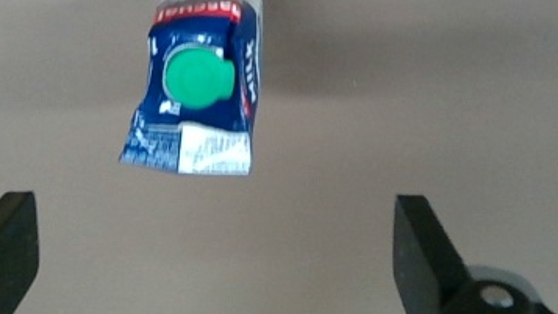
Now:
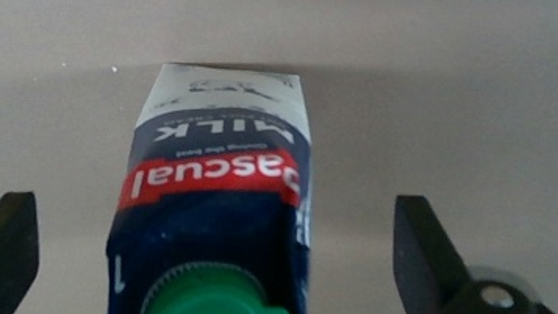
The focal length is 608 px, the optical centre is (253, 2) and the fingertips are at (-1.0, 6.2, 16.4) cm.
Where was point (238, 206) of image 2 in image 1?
[210, 24]
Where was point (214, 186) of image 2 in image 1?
[198, 14]
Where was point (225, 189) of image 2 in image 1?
[203, 15]
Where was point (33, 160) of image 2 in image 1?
[87, 50]
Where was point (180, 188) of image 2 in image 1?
[181, 15]
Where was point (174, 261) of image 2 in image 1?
[179, 44]
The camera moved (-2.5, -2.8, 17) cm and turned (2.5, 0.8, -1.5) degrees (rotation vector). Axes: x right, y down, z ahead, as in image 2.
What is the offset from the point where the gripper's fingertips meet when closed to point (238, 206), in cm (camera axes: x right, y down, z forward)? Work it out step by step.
In image 1: (210, 24)
Lens distortion: small
Without the rotation = (210, 24) rotated by (-2.5, -0.8, 1.5) degrees = (200, 49)
Disparity in y = 49 - 206 = -157 px
Pixels from centre = 49 - 2 = 47 px
Depth = (focal length × move down - pixels from centre × move ahead) / disparity = (608 × (-2.8) - 47 × 17) / (-157) = (-1702.4 - 799) / (-157) = -2501.4 / (-157) = 15.9 cm
Right of the camera = (x - centre x) × depth / focal length = (238 - 253) × 15.9 / 608 = -0.4 cm
Down from the camera = (y - centre y) × depth / focal length = (206 - 2) × 15.9 / 608 = 5.3 cm
Offset = (right, down, depth) - fingertips = (-0.4, 5.3, 15.9) - (-1.0, 6.2, 16.4) = (0.6, -0.9, -0.5) cm
Is that point where the fingertips would close? yes
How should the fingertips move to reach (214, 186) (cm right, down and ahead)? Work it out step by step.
In image 1: (198, 14)
Lens distortion: small
Without the rotation = (198, 14) rotated by (-2.5, -0.8, 1.5) degrees = (189, 39)
Disparity in y = 39 - 186 = -147 px
Pixels from centre = 39 - 2 = 37 px
Depth = (focal length × move down - pixels from centre × move ahead) / disparity = (608 × (-2.8) - 37 × 17) / (-147) = (-1702.4 - 629) / (-147) = -2331.4 / (-147) = 15.9 cm
Right of the camera = (x - centre x) × depth / focal length = (214 - 253) × 15.9 / 608 = -1.0 cm
Down from the camera = (y - centre y) × depth / focal length = (186 - 2) × 15.9 / 608 = 4.8 cm
Offset = (right, down, depth) - fingertips = (-1.0, 4.8, 15.9) - (-1.0, 6.2, 16.4) = (0.0, -1.4, -0.5) cm
Is that point where the fingertips would close? maybe
